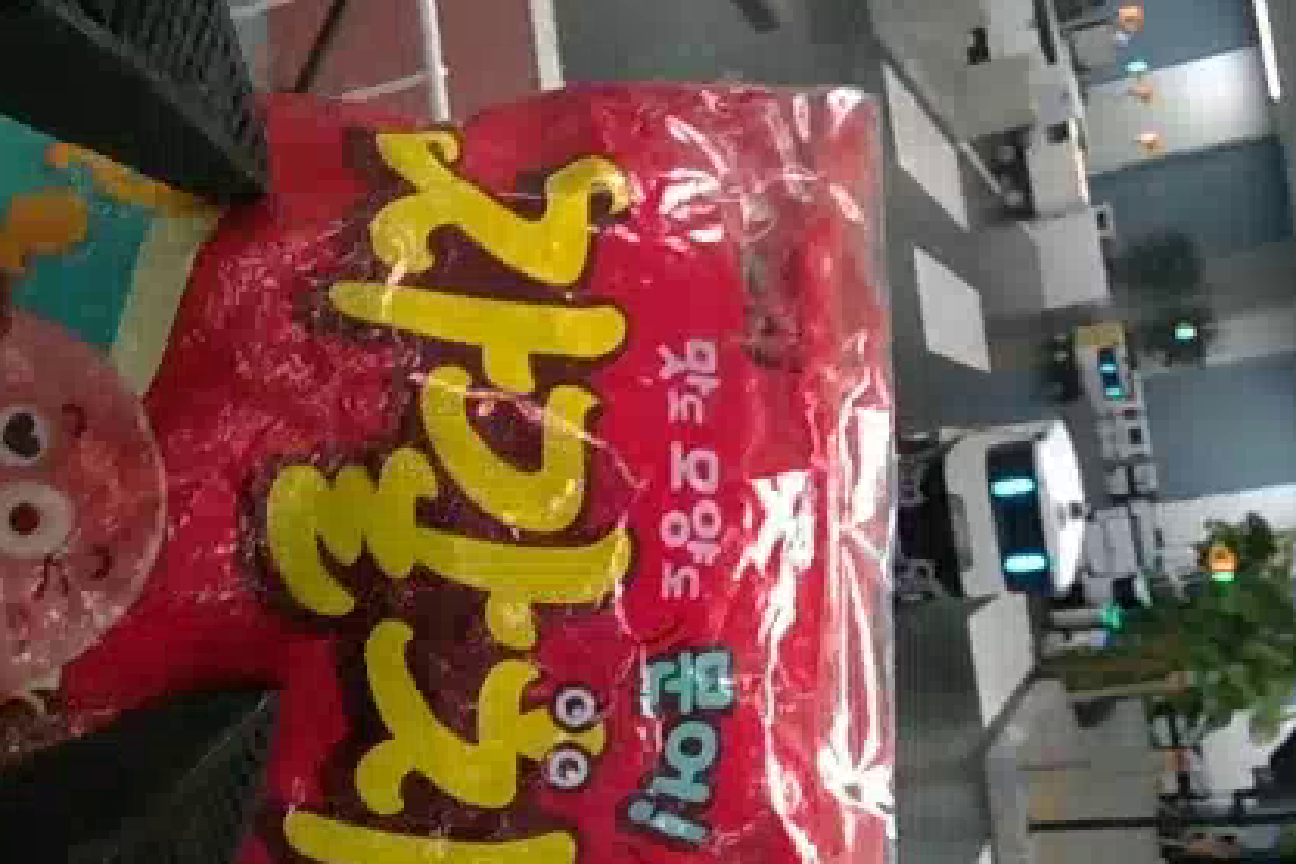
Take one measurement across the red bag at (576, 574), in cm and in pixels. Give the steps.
Actual span ≈ 11.2 cm
Endpoints: (153, 574), (887, 574)
Span in the image = 887 - 153 = 734 px
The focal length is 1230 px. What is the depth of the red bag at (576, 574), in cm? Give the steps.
Depth = focal length × actual span / span in the image = 1230 × 11.2 / 734 = 18.8 cm
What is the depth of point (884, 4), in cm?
563.6
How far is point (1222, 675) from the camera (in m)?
6.561
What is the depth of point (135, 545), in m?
0.161
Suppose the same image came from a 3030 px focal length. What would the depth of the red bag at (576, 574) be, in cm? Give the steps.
Depth = focal length × actual span / span in the image = 3030 × 11.2 / 734 = 46.2 cm
